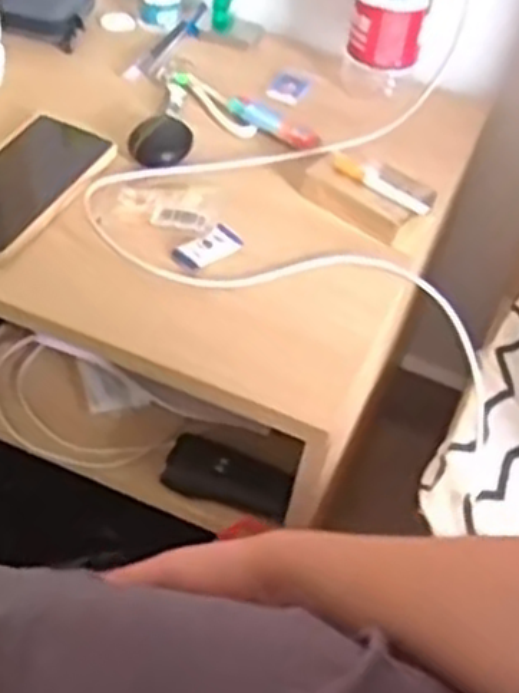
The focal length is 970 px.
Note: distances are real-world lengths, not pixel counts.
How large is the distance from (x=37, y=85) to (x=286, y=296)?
327mm

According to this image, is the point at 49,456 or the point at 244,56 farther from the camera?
the point at 244,56

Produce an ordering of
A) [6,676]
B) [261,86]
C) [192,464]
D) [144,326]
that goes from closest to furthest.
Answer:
[6,676]
[144,326]
[192,464]
[261,86]

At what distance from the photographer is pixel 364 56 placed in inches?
33.72

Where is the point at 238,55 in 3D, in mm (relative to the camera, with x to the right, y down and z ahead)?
(-20, -266, 912)

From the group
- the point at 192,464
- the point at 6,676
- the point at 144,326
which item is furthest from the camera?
the point at 192,464

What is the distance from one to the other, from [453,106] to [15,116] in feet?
1.273

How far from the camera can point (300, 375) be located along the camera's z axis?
68.3 cm

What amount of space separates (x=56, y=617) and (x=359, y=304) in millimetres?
375

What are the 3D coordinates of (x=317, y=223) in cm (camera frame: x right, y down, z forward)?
(4.4, -9.5, 76.7)

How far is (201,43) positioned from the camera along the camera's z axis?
2.989 feet

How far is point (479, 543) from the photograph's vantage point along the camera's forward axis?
0.465m

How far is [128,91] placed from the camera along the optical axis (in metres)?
0.860

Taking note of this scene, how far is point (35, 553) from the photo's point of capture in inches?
35.40

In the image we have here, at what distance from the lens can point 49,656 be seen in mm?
394

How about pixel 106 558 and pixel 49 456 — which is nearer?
pixel 49 456

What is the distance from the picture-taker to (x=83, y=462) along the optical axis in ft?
2.665

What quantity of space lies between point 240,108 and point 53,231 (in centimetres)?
21.6

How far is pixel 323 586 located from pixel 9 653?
0.615 feet

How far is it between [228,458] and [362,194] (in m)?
0.236

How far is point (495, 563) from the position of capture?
1.463ft

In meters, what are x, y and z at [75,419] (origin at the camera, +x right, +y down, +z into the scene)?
(-0.162, 0.064, 0.841)

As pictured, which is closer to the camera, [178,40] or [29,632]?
[29,632]
